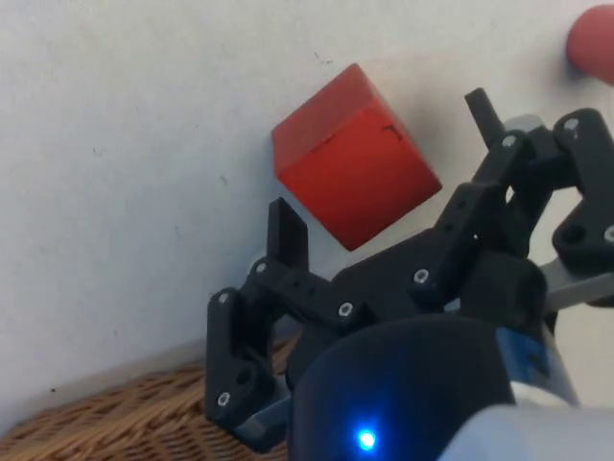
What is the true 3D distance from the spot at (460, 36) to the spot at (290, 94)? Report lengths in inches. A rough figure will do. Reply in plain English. Measured point to point, the spot at (460, 36) and the spot at (290, 94) are 3 inches apart.
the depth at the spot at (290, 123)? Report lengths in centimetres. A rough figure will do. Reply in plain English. The spot at (290, 123) is at a depth of 26 centimetres.
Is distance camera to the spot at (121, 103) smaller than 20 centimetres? No
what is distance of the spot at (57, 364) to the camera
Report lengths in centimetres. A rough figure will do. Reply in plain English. In camera coordinates, the spot at (57, 364) has a depth of 33 centimetres.
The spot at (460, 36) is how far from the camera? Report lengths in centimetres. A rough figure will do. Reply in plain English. The distance between the lens and the spot at (460, 36) is 25 centimetres.
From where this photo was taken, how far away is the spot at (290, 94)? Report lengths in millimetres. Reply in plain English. The distance between the lens and the spot at (290, 94) is 259 millimetres.
